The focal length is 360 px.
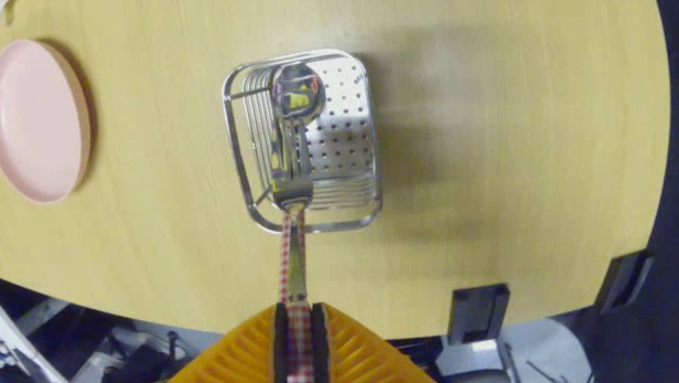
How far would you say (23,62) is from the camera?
25.8 centimetres

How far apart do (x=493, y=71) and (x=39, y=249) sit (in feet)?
2.107

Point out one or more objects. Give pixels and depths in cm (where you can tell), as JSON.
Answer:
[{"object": "pink plate", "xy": [35, 119], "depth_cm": 29.3}, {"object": "wire holder", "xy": [305, 140]}, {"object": "table", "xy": [471, 83], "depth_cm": 24.8}]

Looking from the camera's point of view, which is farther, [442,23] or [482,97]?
[482,97]

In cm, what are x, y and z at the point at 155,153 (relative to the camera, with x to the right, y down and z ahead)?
(-17.2, -3.8, 30.2)

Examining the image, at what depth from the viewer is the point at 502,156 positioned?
270mm

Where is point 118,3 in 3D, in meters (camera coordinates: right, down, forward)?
(-0.206, -0.198, 0.239)

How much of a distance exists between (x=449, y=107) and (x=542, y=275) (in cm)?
22.5

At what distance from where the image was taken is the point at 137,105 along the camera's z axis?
283 mm

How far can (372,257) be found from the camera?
323 mm

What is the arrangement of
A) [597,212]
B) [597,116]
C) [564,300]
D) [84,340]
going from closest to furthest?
[597,116] < [597,212] < [564,300] < [84,340]

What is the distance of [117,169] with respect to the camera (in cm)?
31.5

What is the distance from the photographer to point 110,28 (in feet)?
0.823

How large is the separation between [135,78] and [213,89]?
0.085 m

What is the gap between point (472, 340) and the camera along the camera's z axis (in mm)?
331

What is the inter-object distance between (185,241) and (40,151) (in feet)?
0.744

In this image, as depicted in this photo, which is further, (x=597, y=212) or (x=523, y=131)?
(x=597, y=212)

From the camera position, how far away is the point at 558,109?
248mm
